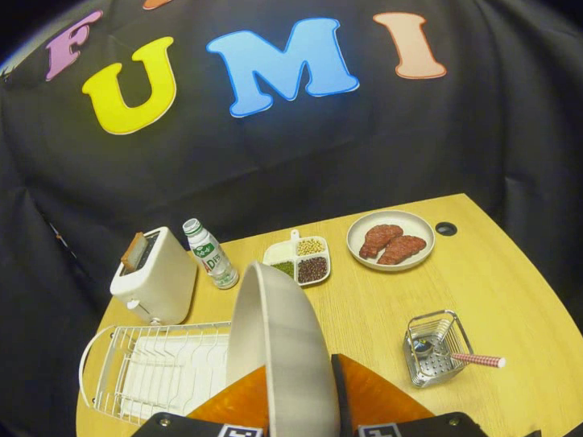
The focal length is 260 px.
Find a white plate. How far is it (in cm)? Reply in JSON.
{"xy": [414, 225], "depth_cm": 62.9}
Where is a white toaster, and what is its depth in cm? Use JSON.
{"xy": [152, 290], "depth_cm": 45.5}
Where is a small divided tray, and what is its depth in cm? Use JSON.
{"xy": [295, 251], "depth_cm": 65.4}
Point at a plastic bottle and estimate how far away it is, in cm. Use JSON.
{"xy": [213, 259], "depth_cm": 54.5}
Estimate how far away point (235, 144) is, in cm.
62.6
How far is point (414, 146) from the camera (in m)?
0.69
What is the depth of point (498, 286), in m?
0.45
